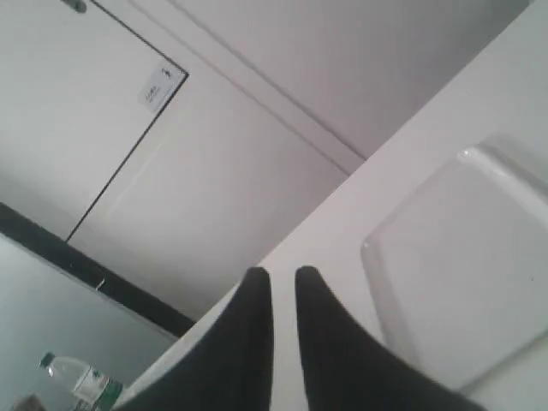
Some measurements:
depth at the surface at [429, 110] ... 0.628 m.
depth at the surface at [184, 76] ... 1.187 m.
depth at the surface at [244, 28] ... 1.112 m.
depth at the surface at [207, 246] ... 1.437 m.
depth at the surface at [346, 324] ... 0.085 m.
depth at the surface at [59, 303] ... 1.044 m.
